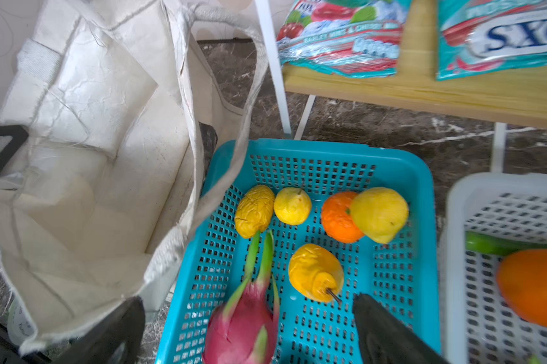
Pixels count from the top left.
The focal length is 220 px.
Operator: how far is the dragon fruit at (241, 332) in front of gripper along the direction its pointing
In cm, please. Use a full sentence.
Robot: Only counting the approach direction, the dragon fruit at (241, 332) is forward of the fingertip plane by 8.5 cm.
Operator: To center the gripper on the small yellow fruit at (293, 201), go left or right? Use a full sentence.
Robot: Relative to the gripper, the small yellow fruit at (293, 201) is on the right.
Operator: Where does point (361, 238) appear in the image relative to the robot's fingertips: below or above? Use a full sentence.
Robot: In the image, point (361, 238) is above the robot's fingertips.
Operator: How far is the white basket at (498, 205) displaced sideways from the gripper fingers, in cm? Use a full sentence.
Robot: To line the gripper up with the white basket at (498, 205), it needs to move 27.2 cm to the right.
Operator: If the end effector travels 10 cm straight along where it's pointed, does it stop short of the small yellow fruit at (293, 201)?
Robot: Yes
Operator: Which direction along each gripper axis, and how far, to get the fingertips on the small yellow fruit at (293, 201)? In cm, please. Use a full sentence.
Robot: The TCP reaches the small yellow fruit at (293, 201) after a tool-frame translation of 6.5 cm to the right, 6.9 cm down and 19.8 cm forward.
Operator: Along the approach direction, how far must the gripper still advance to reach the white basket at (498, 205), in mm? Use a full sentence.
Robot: Depth-wise, along the approach, the white basket at (498, 205) lies in front of the fingers by 133 mm.
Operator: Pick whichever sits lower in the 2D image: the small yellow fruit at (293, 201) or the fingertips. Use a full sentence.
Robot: In the 2D image, the fingertips appear lower than the small yellow fruit at (293, 201).
